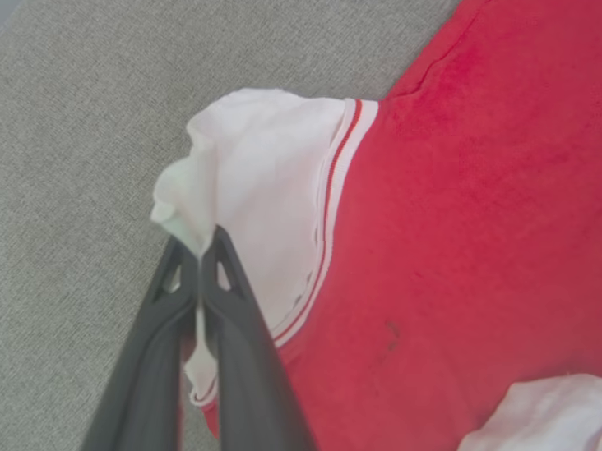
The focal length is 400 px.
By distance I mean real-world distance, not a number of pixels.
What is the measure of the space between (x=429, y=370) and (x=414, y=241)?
0.066m

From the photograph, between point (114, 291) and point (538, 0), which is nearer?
point (114, 291)

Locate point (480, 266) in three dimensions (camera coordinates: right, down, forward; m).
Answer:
(0.090, 0.021, 0.224)

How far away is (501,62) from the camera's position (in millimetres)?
230

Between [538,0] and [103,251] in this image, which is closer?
[103,251]

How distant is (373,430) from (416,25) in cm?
21.6

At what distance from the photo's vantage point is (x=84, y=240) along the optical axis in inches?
8.18

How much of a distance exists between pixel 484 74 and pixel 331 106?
8.5cm

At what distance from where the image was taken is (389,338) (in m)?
0.218

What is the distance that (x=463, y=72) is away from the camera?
22.8 centimetres

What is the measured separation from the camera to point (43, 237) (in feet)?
0.678

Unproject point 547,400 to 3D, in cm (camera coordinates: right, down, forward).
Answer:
(11.5, 8.2, 21.2)

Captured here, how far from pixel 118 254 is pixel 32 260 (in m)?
0.053

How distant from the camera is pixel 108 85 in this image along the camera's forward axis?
216mm

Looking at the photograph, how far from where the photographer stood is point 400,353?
218 mm

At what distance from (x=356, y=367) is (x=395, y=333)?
0.087 ft

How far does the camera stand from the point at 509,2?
0.765ft

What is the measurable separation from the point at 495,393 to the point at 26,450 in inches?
9.89

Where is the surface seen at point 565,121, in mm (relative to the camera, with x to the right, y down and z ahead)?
(137, -55, 233)

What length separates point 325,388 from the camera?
21.4 centimetres
